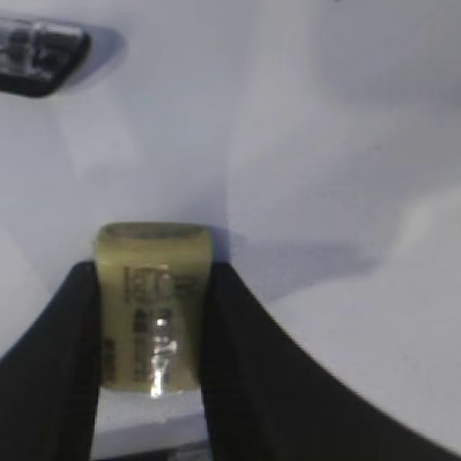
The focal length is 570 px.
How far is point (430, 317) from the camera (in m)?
0.122
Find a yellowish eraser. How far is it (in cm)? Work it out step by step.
Pixel: (154, 311)
Edges: (153, 222), (153, 398)
Span in pixels = 398 − 222 = 176 px
True span ≈ 3.5 cm
Distance from the camera = focal length × true span / span in pixels = 570 × 3.5 / 176 = 11.3 cm
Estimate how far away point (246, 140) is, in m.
0.106
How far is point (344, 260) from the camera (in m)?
0.117
